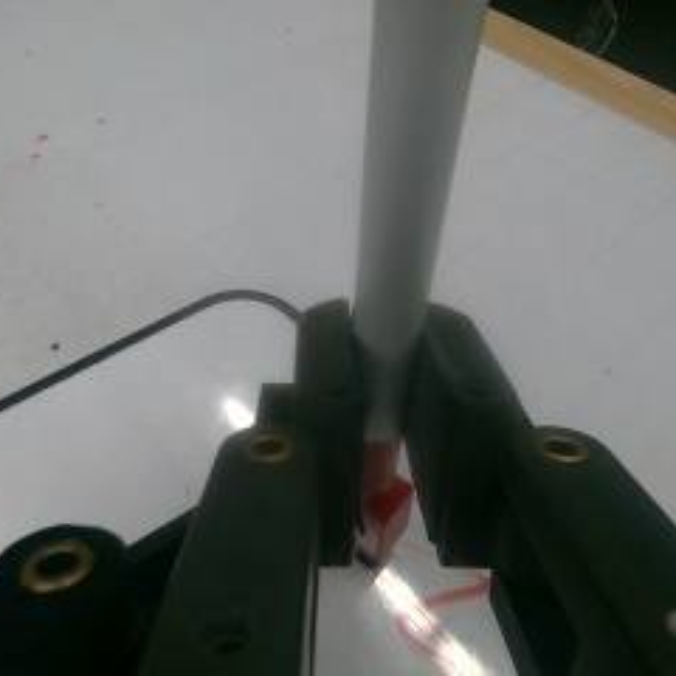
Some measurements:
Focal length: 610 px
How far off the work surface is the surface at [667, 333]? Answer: Approximately 0.0 cm
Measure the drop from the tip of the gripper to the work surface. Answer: Approximately 4.8 cm
